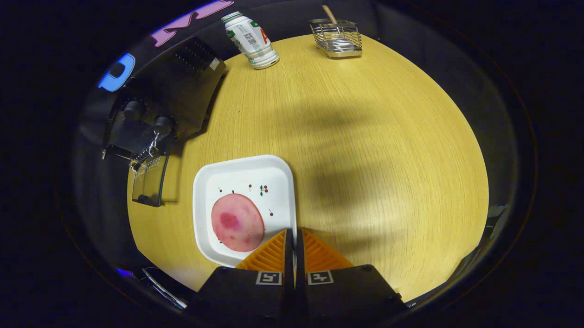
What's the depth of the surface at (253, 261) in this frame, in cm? 8.3 cm
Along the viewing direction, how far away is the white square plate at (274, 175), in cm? 17.9 cm
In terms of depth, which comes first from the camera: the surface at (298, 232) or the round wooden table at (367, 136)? The surface at (298, 232)
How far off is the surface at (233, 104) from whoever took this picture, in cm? 24.6 cm
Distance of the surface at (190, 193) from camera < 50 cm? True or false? True
